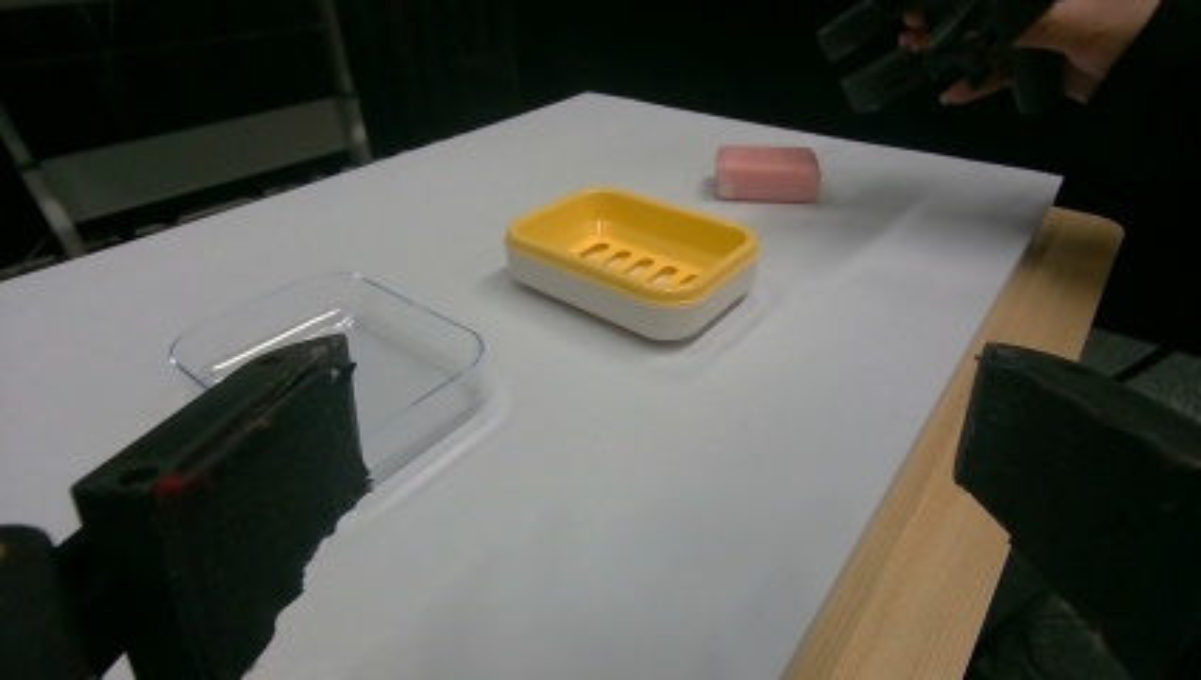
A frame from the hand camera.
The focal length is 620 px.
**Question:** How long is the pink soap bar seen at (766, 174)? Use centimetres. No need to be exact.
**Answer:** 7 centimetres.

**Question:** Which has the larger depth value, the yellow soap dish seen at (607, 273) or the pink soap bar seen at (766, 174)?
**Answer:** The pink soap bar, it's more distant.

